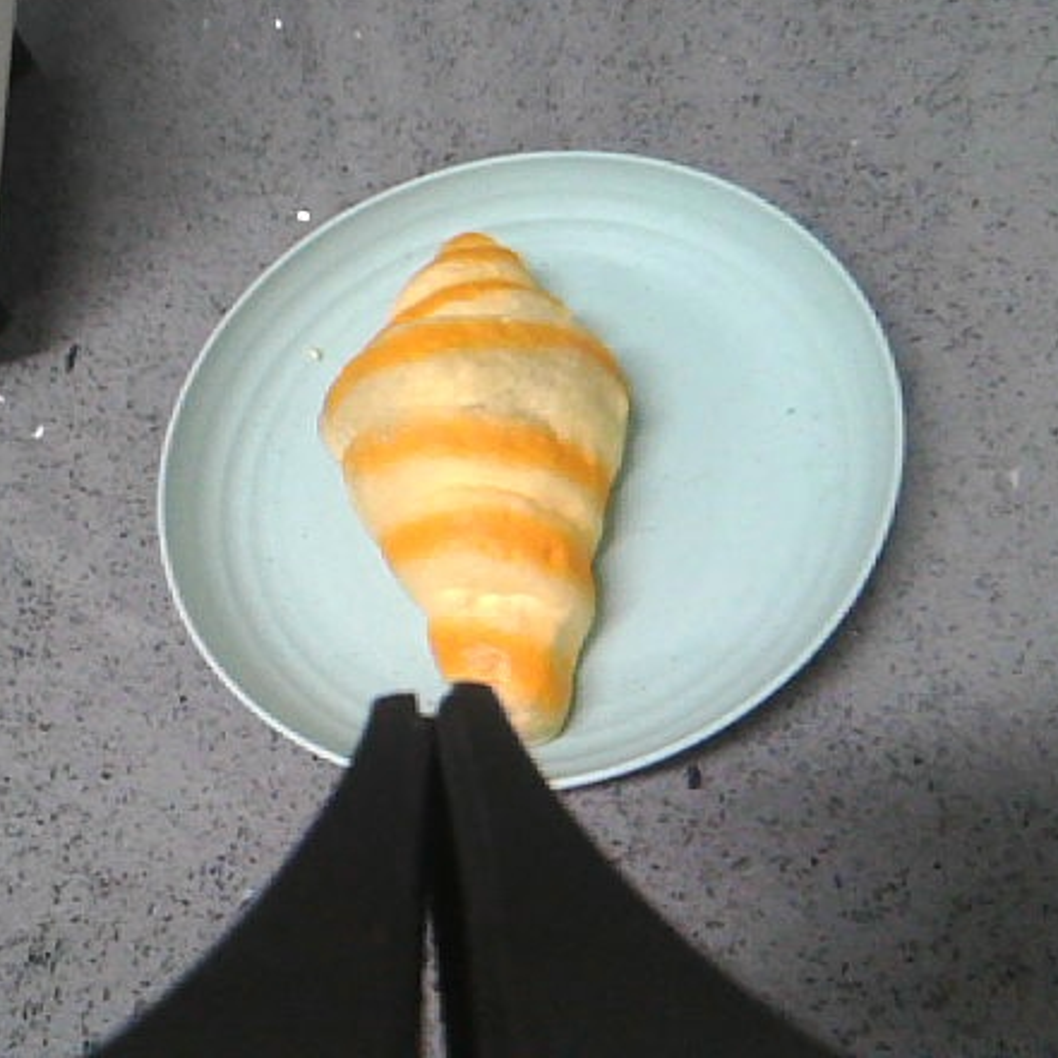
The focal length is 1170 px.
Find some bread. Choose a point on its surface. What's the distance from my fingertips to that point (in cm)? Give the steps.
Where the fingertips would meet: pixel (450, 776), depth ≈ 11.7 cm
Bread: pixel (473, 428), depth ≈ 29.5 cm
Forward = object depth - fingertip depth = 29.5 - 11.7 = 17.8 cm
Right of the fingertips ≈ 0.7 cm
Down from the fingertips ≈ -3.9 cm
Straight-line distance = √(forward² + right² + down²) = √(17.8² + 0.7² + (-3.9)²) = 18.2 cm
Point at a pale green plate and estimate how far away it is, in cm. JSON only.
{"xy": [756, 495], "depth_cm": 31.5}
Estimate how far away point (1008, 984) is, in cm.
24.7
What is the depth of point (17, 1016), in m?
0.289
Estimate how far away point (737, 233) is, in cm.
34.3
